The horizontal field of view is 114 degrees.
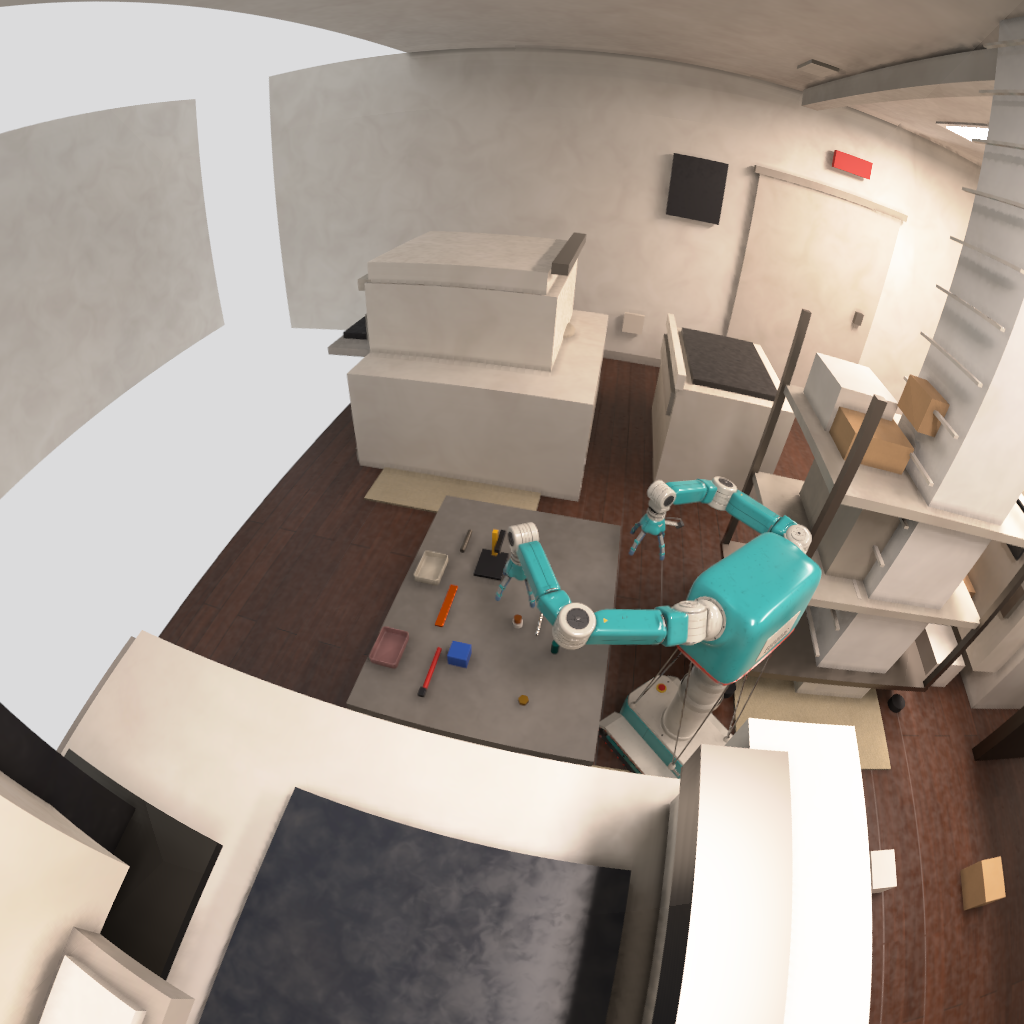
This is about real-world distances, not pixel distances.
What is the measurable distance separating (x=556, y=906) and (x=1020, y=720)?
2.738 metres

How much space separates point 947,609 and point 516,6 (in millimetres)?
4041

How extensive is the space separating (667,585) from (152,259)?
606.5 cm

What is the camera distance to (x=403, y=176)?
430.2 cm

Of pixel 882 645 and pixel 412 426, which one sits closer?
pixel 882 645

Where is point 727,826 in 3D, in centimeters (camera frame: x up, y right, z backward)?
(-34.9, 23.9, -46.5)

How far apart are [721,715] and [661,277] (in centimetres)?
398.9

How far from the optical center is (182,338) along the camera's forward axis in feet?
16.994

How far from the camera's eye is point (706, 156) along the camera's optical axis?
142.81 inches

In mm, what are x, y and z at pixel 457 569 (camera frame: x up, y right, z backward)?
(-205, -194, -1827)

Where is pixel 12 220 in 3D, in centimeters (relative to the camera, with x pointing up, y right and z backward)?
(252.7, -433.1, -242.8)

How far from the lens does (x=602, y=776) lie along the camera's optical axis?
853 millimetres

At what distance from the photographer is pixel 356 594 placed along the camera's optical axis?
2.671m

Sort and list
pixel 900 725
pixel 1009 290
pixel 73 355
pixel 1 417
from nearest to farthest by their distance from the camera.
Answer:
1. pixel 1009 290
2. pixel 900 725
3. pixel 1 417
4. pixel 73 355

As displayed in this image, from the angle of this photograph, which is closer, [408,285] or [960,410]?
[960,410]

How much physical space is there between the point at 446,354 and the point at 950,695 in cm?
386.5

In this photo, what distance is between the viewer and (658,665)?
2.411 m

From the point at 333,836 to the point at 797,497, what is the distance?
2.372m

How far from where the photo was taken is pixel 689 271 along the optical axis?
4.380 meters

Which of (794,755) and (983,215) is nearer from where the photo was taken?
(794,755)

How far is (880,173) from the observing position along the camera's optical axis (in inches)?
125.38

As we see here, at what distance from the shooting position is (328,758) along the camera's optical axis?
0.848 metres

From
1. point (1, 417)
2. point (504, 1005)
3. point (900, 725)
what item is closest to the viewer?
point (504, 1005)
